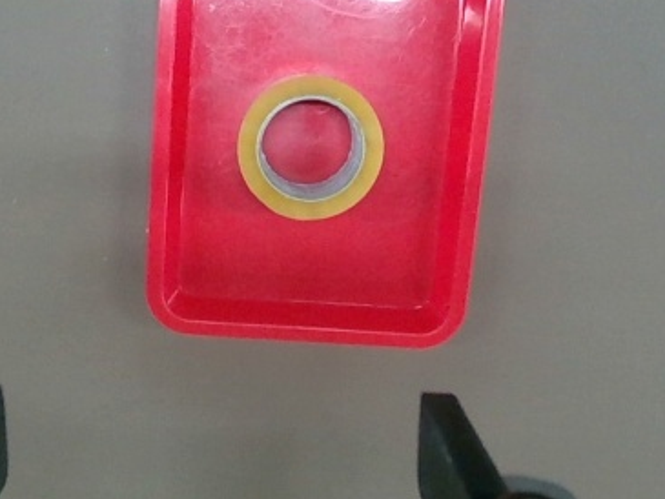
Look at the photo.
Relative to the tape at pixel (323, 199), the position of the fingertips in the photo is lower.
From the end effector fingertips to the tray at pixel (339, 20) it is 17.4 inches.
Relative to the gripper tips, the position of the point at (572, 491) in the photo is lower.
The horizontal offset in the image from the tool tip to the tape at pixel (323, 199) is 2.4 inches to the right.
